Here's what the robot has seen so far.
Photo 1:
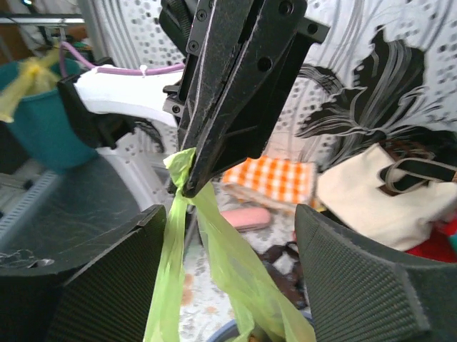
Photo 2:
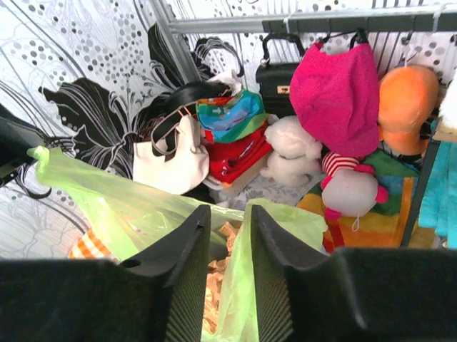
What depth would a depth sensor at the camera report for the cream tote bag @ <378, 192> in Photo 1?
roughly 69.4 cm
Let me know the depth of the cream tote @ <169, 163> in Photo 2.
roughly 86.1 cm
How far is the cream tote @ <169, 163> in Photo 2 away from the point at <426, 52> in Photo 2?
roughly 68.0 cm
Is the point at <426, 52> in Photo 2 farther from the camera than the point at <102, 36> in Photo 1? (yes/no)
no
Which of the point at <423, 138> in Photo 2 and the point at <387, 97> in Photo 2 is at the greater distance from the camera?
the point at <423, 138> in Photo 2
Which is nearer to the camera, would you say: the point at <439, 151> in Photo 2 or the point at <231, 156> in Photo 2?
the point at <439, 151> in Photo 2
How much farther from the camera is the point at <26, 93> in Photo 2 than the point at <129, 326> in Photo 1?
56.0 cm
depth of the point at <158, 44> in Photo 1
roughly 68.4 cm
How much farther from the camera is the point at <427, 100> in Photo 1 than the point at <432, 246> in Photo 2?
12.2 cm
